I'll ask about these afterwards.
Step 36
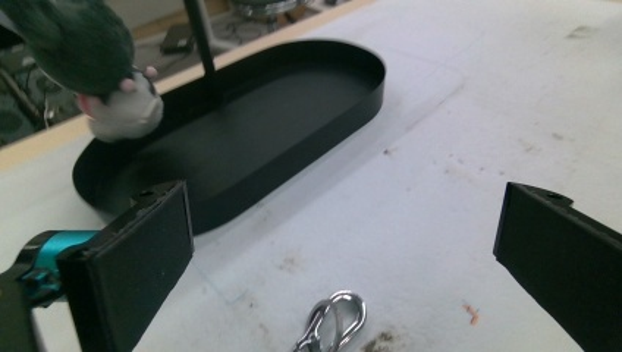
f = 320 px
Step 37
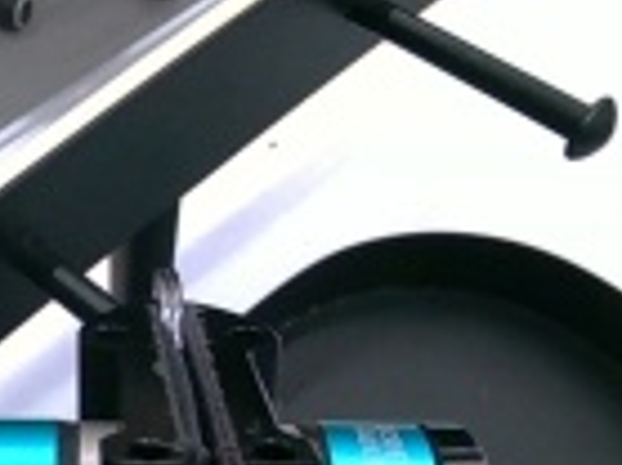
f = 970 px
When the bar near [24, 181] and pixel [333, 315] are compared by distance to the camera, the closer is the bar near [24, 181].
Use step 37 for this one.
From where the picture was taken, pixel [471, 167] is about 39 cm away.
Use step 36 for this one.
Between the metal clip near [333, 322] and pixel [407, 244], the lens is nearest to the metal clip near [333, 322].
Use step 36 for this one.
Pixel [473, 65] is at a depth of 36 cm.
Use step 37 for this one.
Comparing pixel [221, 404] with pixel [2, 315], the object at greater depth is pixel [2, 315].
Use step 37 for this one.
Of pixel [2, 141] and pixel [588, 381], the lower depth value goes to pixel [588, 381].
